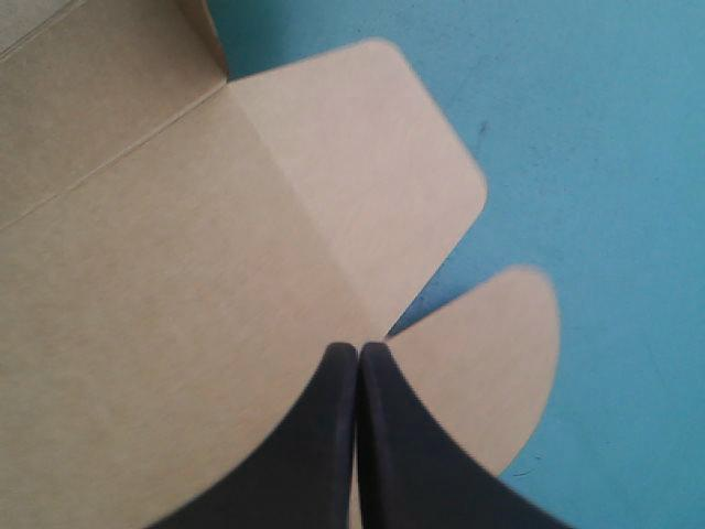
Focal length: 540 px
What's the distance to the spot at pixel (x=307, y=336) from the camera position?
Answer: 0.348 m
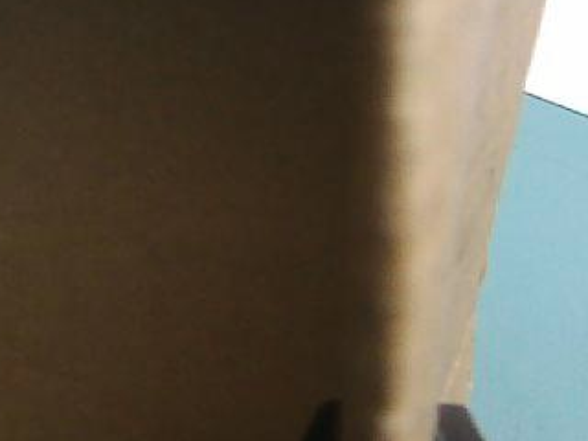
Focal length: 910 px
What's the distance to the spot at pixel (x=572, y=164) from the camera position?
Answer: 0.623 m
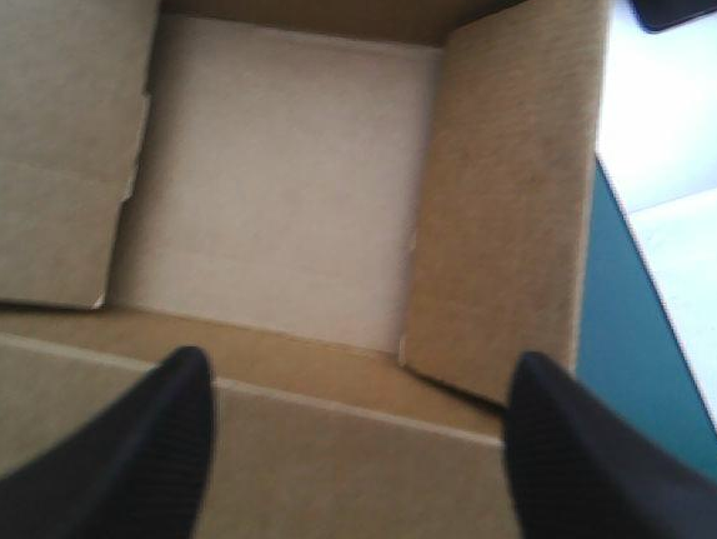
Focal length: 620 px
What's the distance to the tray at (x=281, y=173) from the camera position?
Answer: 0.348 m
